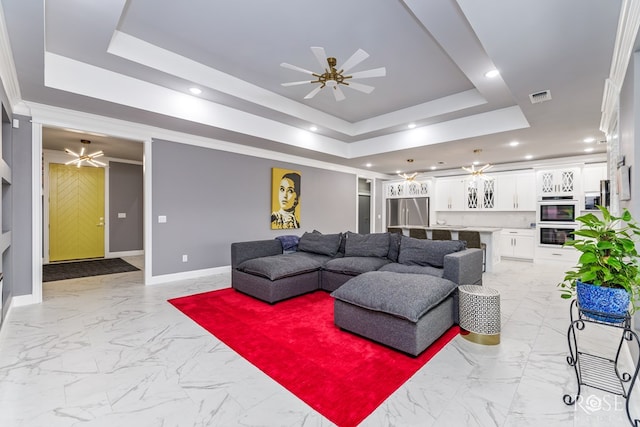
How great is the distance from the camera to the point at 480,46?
286 centimetres

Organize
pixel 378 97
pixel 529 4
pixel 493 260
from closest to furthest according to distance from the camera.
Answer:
pixel 529 4
pixel 378 97
pixel 493 260

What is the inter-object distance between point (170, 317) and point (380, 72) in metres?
3.49

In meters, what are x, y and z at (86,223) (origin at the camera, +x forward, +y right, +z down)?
(7.52, -5.90, 0.25)

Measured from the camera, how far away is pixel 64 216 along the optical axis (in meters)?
7.25

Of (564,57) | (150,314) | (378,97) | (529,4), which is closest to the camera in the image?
(529,4)

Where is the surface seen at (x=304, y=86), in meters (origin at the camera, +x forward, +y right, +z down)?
(4.38, -0.23, -1.87)

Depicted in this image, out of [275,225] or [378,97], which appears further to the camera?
[275,225]

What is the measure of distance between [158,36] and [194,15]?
25.3 inches

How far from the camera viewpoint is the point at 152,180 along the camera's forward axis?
480 cm

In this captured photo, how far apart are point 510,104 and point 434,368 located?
4.10m

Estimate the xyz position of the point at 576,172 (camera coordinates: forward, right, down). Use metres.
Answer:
(6.61, 5.70, -0.91)

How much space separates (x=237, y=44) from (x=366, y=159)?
430 centimetres

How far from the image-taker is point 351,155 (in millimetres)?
6906

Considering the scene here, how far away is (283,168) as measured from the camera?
6633 millimetres

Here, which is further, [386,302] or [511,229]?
[511,229]

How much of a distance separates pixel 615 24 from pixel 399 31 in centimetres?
169

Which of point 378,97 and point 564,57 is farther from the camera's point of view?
point 378,97

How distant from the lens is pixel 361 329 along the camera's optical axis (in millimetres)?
2754

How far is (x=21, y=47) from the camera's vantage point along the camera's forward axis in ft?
8.46

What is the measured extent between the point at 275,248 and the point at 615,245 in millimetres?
4012

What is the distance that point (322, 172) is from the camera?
298 inches

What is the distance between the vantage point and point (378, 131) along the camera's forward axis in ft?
19.2
